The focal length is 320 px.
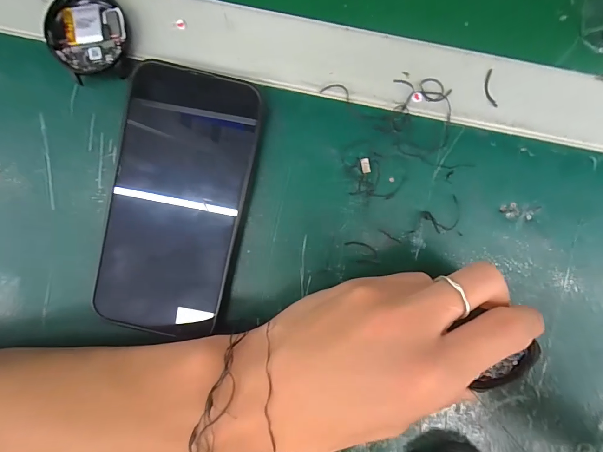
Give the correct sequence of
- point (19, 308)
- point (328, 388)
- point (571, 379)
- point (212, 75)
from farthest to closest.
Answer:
1. point (19, 308)
2. point (571, 379)
3. point (212, 75)
4. point (328, 388)

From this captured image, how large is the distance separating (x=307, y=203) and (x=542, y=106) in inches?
5.66

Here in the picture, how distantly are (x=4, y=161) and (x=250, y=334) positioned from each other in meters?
0.411

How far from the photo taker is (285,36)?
179 millimetres

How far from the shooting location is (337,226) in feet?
0.617

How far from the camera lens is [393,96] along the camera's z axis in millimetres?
181

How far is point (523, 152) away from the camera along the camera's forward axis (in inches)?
7.30

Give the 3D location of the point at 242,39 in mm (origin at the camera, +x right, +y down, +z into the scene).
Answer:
(-33, -104, 176)

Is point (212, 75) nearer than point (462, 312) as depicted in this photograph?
No

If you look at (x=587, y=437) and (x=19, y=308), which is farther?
(x=19, y=308)

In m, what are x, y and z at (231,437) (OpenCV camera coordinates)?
(-0.031, 0.093, 0.141)

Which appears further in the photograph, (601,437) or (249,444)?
(601,437)

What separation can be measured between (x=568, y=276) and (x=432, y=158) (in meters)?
0.108

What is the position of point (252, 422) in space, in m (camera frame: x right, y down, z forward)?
(-0.022, 0.087, 0.141)

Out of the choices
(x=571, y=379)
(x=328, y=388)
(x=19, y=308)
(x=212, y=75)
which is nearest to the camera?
(x=328, y=388)

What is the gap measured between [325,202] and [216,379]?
0.356 feet

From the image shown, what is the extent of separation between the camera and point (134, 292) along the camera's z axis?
0.179m

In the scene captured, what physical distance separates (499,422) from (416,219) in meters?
0.135

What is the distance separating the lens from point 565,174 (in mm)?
187

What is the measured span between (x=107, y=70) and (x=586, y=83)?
0.880 ft

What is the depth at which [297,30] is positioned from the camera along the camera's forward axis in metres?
0.179

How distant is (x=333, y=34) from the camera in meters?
0.179

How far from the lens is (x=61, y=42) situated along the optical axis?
0.170 meters
